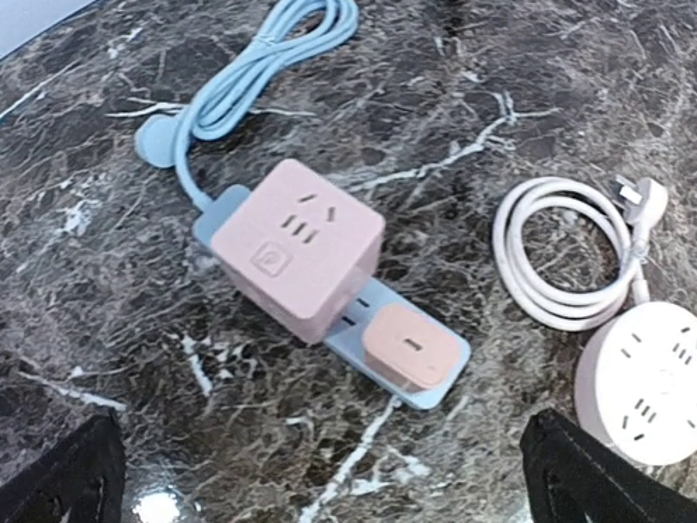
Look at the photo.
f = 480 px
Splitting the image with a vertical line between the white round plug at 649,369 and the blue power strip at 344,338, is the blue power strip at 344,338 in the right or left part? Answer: Left
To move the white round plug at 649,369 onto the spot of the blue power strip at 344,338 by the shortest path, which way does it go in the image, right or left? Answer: Left
